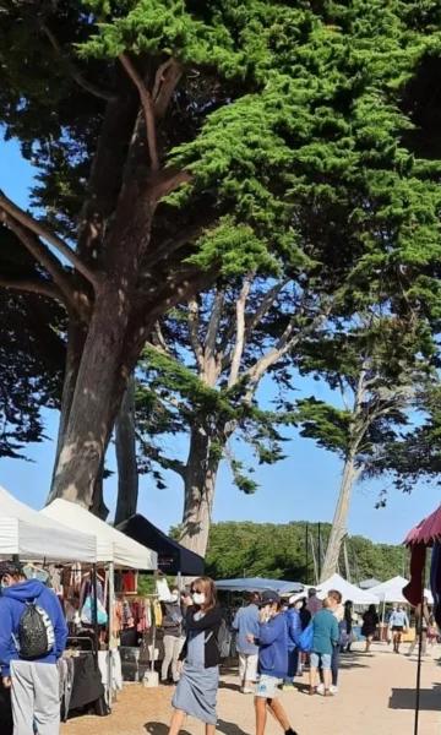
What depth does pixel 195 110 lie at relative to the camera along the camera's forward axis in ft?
61.4

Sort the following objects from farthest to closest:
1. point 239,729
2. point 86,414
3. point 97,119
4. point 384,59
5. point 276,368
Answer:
point 276,368 > point 97,119 > point 86,414 > point 384,59 > point 239,729

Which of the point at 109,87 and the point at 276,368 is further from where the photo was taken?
the point at 276,368

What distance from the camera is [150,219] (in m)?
18.2

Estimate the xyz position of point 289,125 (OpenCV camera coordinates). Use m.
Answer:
(0.86, -3.00, 12.84)

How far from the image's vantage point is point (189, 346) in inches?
1217

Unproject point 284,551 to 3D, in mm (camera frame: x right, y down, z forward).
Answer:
(4113, 11791, 66312)

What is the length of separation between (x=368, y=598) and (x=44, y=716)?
29036 millimetres

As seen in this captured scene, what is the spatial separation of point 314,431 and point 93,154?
50.5 feet

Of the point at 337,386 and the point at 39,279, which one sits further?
the point at 337,386

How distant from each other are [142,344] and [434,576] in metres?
10.7

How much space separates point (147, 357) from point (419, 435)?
17573mm

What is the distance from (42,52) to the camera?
52.0 ft

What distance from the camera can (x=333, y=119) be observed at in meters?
12.9

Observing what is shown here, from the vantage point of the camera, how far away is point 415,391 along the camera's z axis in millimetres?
37844

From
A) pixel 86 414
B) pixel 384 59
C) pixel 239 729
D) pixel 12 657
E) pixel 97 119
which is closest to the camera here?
pixel 12 657

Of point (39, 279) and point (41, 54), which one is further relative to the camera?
point (39, 279)

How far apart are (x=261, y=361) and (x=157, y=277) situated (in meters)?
9.29

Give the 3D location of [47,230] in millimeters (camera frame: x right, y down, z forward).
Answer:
(-2970, -2340, 17766)

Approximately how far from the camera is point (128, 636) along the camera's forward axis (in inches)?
871

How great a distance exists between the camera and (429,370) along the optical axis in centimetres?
2380

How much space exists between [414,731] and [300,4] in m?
9.52

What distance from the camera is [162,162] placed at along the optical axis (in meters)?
17.6
